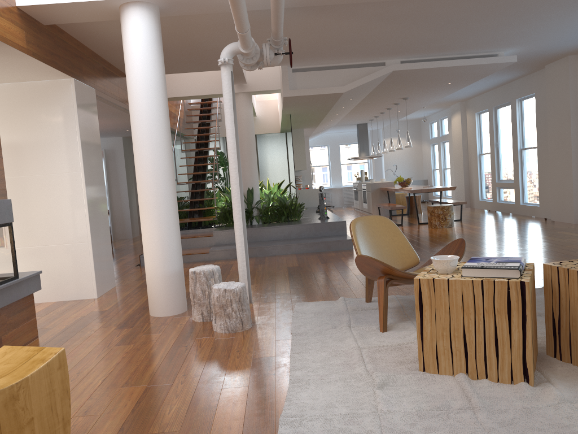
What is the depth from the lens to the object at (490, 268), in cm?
264.5
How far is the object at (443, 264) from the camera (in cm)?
272.2
